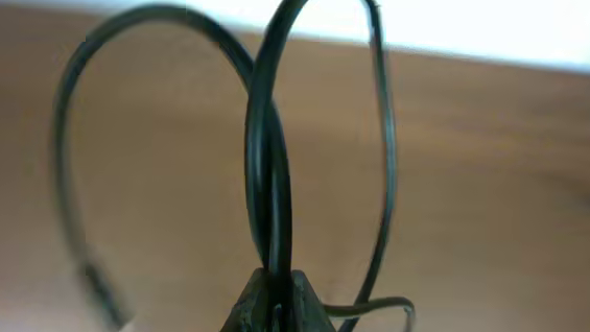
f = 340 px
Find the depth of point x=354, y=42. Round it. Tell me briefly. The camera is separated from point x=354, y=42 by 47 cm.
is the camera less than 20 cm away from point x=394, y=64 no
What's the depth of point x=170, y=223 in this frame? Round it. Tell me briefly. Along the camera's viewing axis, point x=170, y=223 is 41 cm out.
How far apart are point x=32, y=51 and point x=300, y=45 in real space, point to point? Round it. Tell me briefly. Point x=32, y=51 and point x=300, y=45 sit about 39 cm from each other.
Distance between point x=586, y=66 and point x=376, y=185 please
Round it. Answer in a sentence. The real-world distance between point x=586, y=66 and point x=376, y=185 is approximately 33 cm.
the depth at point x=586, y=66? Round it. Tell me briefly. The camera depth at point x=586, y=66 is 45 cm.
